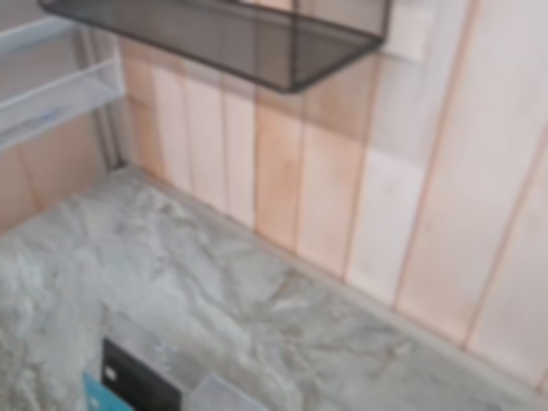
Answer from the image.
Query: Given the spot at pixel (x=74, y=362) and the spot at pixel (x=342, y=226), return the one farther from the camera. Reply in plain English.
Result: The spot at pixel (x=342, y=226) is further.
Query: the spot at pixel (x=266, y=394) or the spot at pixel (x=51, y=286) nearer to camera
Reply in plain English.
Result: Should be the spot at pixel (x=266, y=394).
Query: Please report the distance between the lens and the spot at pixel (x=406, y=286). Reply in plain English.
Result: Close to 53.9cm.
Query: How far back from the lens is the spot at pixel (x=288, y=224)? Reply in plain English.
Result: I'd say 62.4cm.
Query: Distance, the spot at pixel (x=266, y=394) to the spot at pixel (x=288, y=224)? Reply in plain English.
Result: My estimate is 22.7cm.
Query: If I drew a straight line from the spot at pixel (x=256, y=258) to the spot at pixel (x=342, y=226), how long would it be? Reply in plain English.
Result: I'd say 10.5cm.
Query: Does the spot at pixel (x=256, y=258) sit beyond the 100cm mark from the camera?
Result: No
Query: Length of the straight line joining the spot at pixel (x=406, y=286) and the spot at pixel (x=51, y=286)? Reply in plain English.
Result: Around 40.0cm, point to point.
